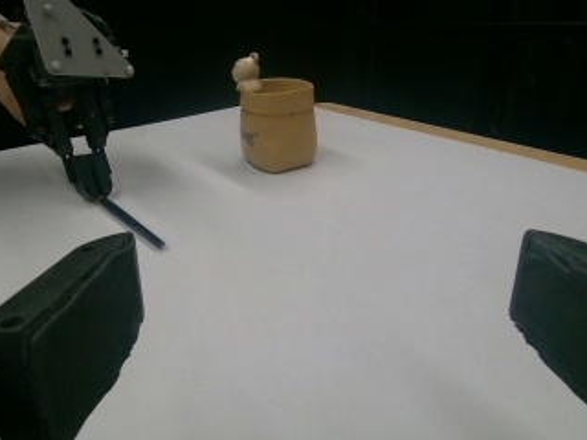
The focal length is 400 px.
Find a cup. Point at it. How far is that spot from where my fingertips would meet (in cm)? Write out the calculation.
Where the fingertips would meet: at (320, 243), depth ≈ 11.2 cm
Cup: at (277, 107), depth ≈ 36.0 cm
Forward = object depth − fingertip depth = 36.0 − 11.2 = 24.8 cm
Right of the fingertips ≈ -1.9 cm
Down from the fingertips ≈ -10.8 cm
Distance = √(forward² + right² + down²) = √(24.8² + (-1.9)² + (-10.8)²) = 27.1 cm
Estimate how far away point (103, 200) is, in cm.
34.2
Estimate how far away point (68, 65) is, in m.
0.299
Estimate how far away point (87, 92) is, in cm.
33.9
